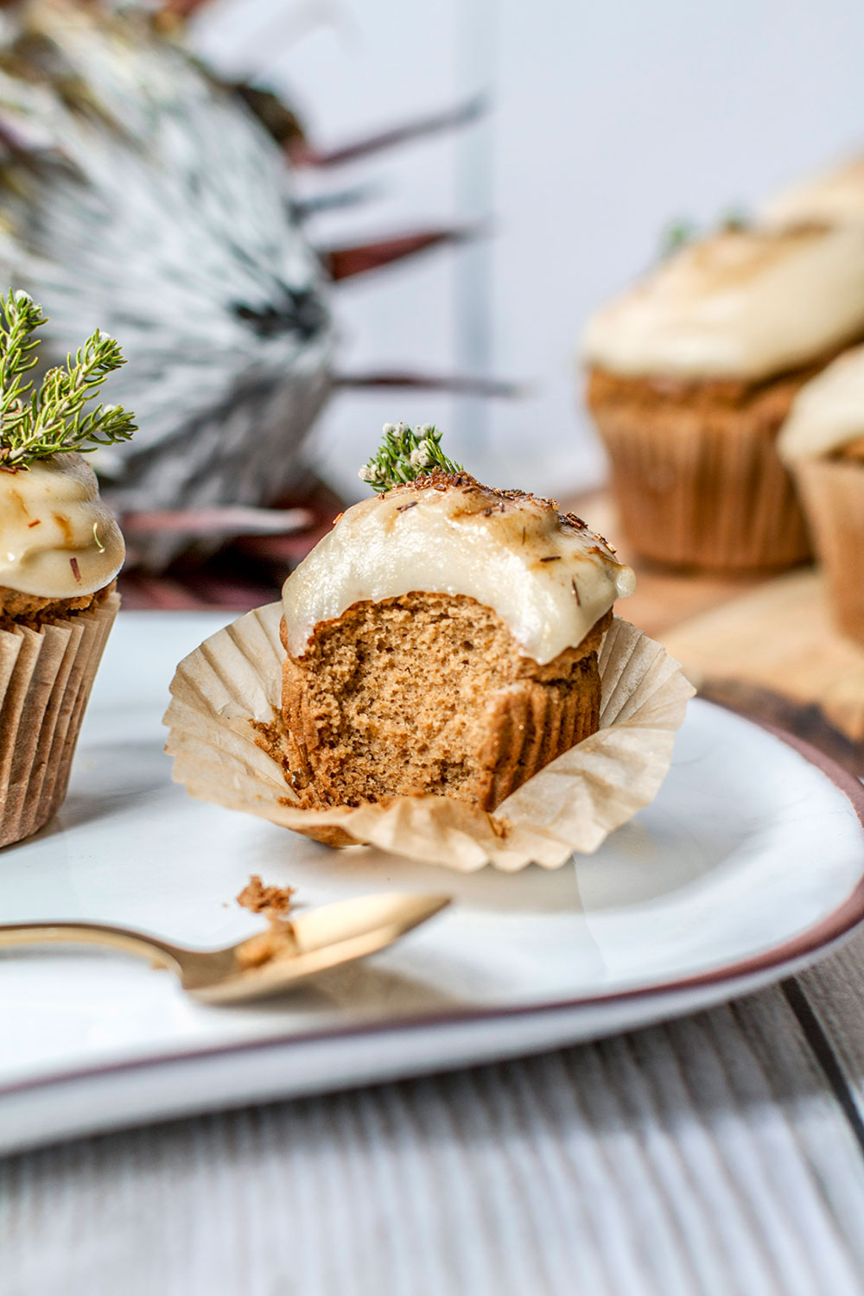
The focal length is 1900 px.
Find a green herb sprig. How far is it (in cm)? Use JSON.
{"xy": [406, 456], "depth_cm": 41.5}
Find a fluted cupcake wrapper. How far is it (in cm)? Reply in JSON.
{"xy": [433, 821], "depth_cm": 38.1}
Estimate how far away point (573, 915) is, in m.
0.369
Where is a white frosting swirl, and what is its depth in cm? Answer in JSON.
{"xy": [461, 562], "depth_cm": 38.7}
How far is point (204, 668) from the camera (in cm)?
42.5
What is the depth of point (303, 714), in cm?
40.9
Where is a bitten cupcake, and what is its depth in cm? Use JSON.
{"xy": [436, 681], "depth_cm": 40.0}
